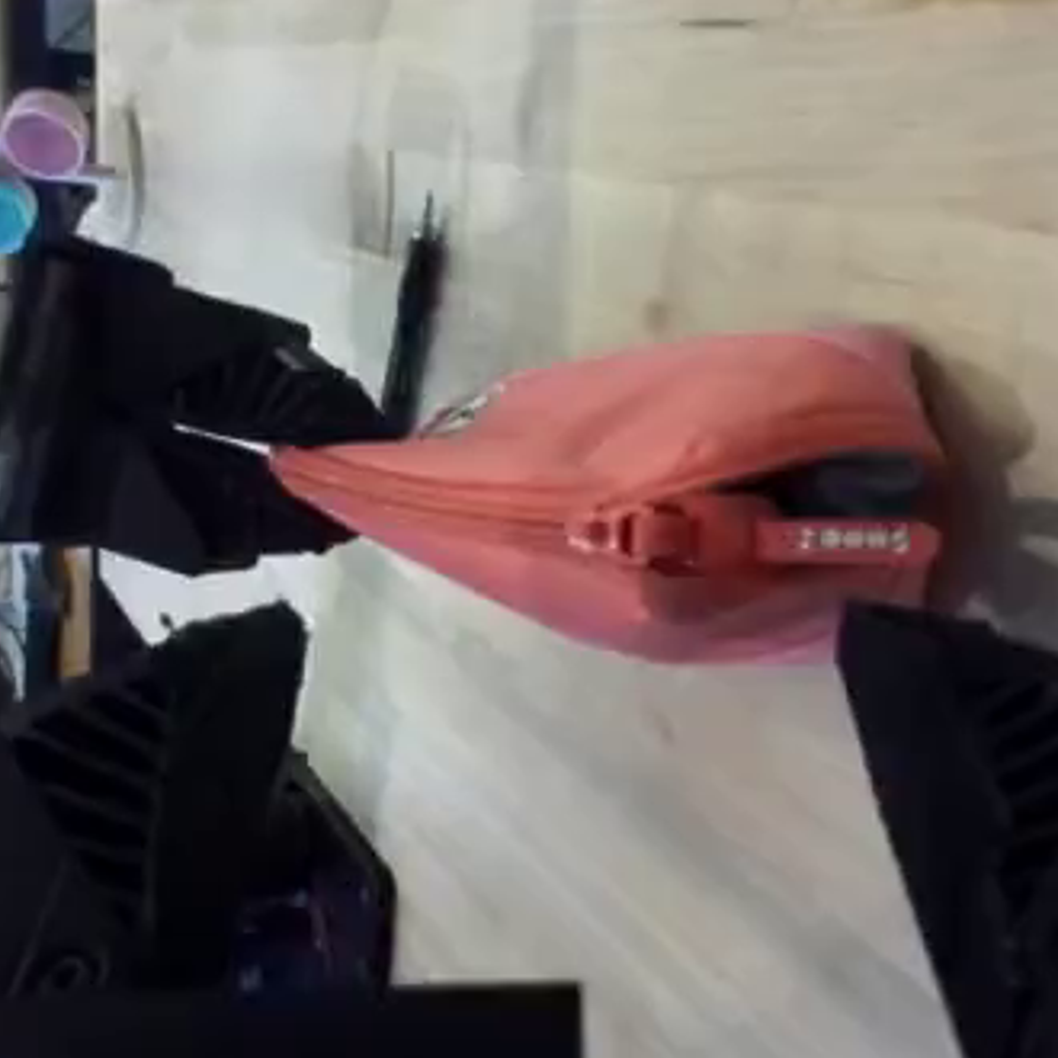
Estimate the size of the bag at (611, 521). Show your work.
Actual size: about 13.4 cm
Edges: (414, 558), (943, 461)
Size in pixels = sqrt((943 - 414)^2 + (558 - 461)^2) = 538 px
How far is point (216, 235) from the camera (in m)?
0.721
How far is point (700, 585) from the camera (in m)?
0.237
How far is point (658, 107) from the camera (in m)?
0.353
